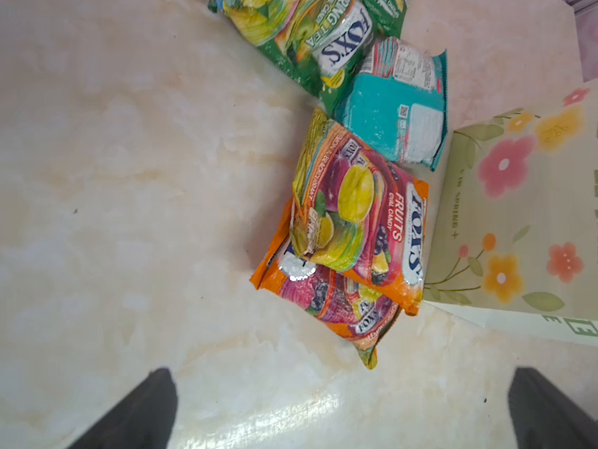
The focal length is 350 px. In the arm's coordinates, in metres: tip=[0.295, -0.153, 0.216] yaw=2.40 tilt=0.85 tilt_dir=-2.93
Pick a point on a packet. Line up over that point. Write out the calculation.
Packet: at (359, 211)
Where the gripper would land: (181, 308)
Offset right in the image ≈ 0.119 m
Offset up in the image ≈ 0.070 m
Image right, in the arm's axes = (cos(yaw), sin(yaw)) = (cos(2.40), sin(2.40)) = (-0.737, 0.675)
Image up, in the arm's axes = (-sin(yaw), cos(yaw)) = (-0.675, -0.737)
Move = offset right × image right + offset up × image up = 0.119 × (-0.737, 0.675) + 0.070 × (-0.675, -0.737) = (-0.135, 0.029) m
New position = tip + move = (0.295, -0.153) + (-0.135, 0.029) = (0.160, -0.124) m
Length of the move = √((-0.135)² + 0.029²) = 0.138 m
Already lined up (within 0.02 m)? 0.138 ≥ 0.02, so no
